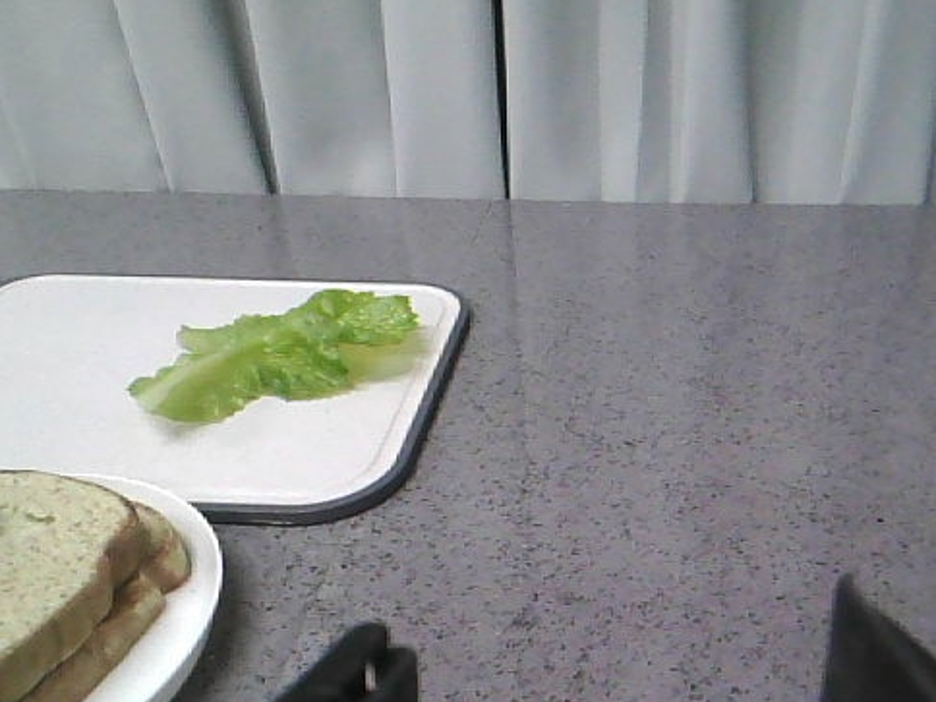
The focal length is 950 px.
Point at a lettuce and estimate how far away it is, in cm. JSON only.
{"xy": [312, 351], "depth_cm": 51.1}
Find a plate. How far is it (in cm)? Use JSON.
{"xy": [161, 660], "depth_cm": 34.2}
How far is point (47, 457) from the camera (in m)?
0.461
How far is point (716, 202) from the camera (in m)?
0.778
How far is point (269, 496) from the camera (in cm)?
43.2
